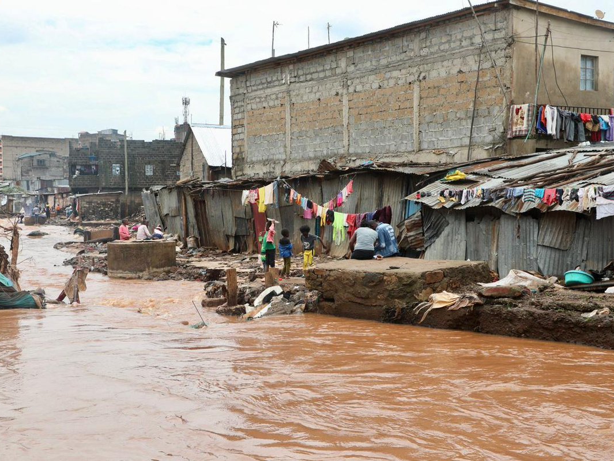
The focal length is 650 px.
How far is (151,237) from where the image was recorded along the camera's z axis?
20.5 meters

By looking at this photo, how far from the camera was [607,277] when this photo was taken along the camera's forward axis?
960 centimetres

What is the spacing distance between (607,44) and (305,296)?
12.6 metres

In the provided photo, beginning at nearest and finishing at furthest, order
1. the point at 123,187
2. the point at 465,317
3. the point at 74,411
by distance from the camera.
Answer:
the point at 74,411 < the point at 465,317 < the point at 123,187

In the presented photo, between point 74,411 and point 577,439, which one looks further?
point 74,411

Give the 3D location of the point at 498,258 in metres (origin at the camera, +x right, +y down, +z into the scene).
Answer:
(3.72, 0.55, 12.57)

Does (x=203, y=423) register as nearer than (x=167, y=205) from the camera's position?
Yes

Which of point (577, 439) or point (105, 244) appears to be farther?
point (105, 244)

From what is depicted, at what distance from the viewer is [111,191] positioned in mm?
53796

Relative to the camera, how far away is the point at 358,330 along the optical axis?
928 centimetres

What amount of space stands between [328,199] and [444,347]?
10246mm

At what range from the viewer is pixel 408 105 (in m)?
18.9

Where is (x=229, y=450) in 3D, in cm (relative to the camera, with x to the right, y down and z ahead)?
(-55, 158, 464)

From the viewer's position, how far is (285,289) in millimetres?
11944

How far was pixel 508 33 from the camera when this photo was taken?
16.2 metres

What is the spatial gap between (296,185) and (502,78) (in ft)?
21.2

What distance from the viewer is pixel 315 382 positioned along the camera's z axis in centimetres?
652

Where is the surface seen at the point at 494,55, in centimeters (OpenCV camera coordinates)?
(479, -446, 1652)

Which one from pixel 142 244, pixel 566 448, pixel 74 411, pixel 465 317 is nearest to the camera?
pixel 566 448

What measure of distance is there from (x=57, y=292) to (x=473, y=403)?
41.1 ft

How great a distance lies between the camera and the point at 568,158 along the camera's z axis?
13.3 m

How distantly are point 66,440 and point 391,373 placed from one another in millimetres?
3333

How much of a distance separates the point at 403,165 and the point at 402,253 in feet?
8.29
